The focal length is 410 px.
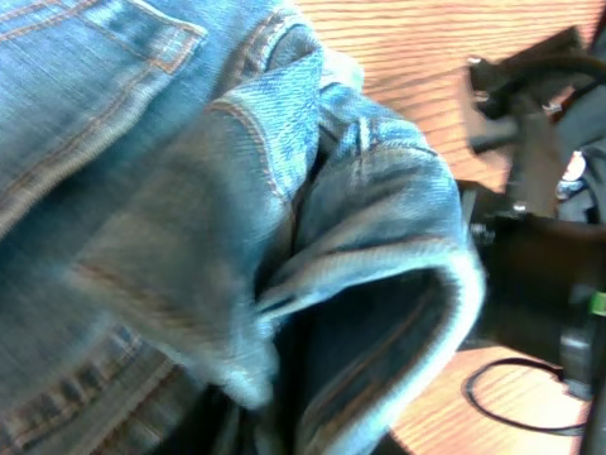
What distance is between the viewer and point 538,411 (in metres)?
0.43

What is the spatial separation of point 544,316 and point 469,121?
8.8 centimetres

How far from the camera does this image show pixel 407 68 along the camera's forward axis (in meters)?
0.28

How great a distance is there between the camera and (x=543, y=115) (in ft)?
0.57

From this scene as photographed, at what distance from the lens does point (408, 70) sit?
0.28m

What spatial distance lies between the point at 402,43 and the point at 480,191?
164 millimetres

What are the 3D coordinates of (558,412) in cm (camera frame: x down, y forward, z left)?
(19.9, 44.7, -27.4)

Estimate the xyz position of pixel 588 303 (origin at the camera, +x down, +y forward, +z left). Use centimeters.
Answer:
(2.5, 13.6, -9.3)

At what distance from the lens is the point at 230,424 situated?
65 mm

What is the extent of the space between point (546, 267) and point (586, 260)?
12 millimetres

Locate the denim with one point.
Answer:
(133,190)

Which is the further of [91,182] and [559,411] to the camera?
[559,411]

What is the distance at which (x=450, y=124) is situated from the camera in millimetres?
306

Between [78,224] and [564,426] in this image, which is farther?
[564,426]

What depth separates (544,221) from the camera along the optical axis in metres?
0.16

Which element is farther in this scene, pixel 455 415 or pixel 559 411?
pixel 559 411

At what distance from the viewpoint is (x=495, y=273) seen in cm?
15.8

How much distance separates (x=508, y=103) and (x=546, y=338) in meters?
0.09
